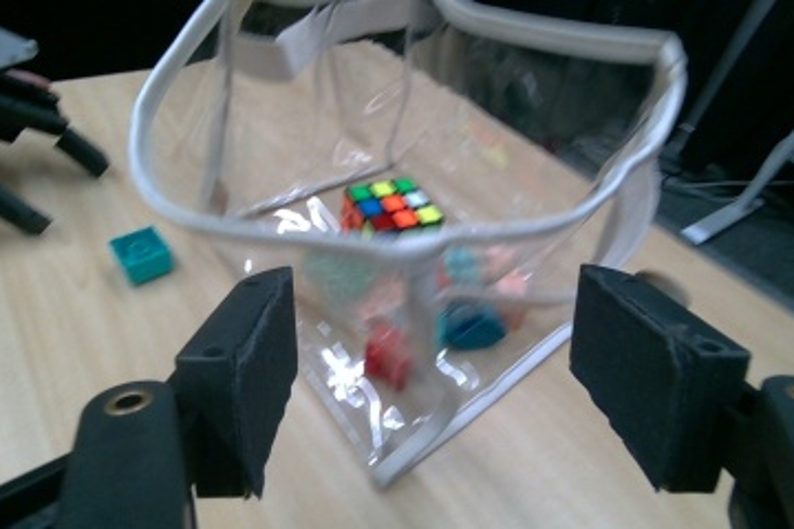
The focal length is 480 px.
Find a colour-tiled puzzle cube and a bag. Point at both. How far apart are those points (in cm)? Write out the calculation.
Colour-tiled puzzle cube: at (389, 208), depth ≈ 34.5 cm
Bag: at (400, 122), depth ≈ 45.0 cm
Offset in the image plane ≈ 9.3 cm
Depth offset = 45.0 - 34.5 = 10.5 cm
Total distance = √(offset in the image plane² + depth offset²) = √(9.3² + 10.5²) = 14.0 cm
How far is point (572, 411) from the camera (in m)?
0.315
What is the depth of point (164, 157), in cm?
44.9
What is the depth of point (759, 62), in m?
1.629
